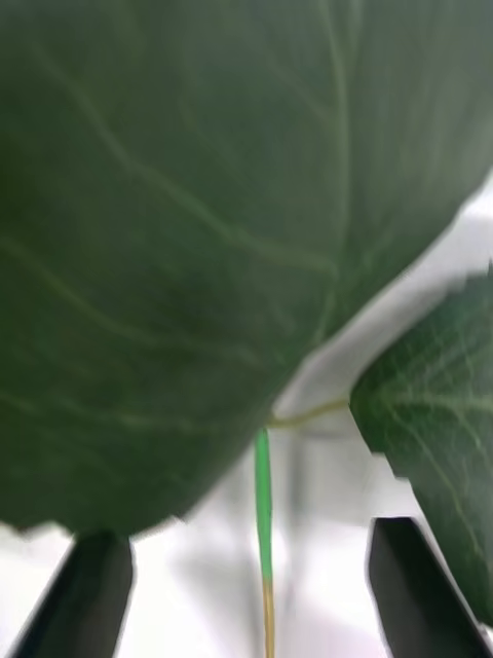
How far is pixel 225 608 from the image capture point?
0.123 meters

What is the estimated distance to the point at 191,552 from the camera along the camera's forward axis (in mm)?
123

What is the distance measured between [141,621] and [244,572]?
0.135ft

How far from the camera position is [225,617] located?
0.123 metres

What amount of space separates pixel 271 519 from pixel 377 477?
33 mm

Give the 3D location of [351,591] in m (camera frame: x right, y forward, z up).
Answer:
(0.031, 0.114, -0.074)

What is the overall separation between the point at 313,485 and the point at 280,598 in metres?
0.037

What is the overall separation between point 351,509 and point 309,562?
0.021 metres

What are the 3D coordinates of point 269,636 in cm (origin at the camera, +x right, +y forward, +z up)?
(0.9, 12.1, -9.3)

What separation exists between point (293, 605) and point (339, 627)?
0.56 inches

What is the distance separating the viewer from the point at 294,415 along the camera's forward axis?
0.113 meters

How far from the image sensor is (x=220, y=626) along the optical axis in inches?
4.87

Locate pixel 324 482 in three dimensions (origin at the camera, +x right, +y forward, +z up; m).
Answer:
(0.023, 0.113, -0.043)

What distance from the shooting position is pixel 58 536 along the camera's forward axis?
0.133 meters

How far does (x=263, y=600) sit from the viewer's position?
0.120 m

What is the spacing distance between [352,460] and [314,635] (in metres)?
0.055

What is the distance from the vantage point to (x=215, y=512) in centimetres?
12.0

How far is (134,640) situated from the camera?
0.430ft
